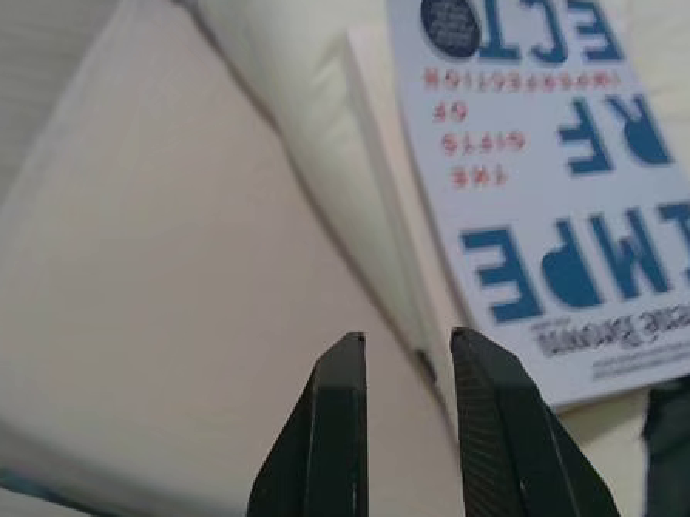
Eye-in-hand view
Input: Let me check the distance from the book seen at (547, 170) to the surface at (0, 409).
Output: About 28.8 centimeters.
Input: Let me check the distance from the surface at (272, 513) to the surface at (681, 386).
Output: About 24.0 centimeters.
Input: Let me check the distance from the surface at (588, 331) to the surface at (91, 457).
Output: About 23.7 centimeters.
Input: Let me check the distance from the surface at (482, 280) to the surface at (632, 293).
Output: About 6.7 centimeters.
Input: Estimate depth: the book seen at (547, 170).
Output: About 27.2 centimeters.
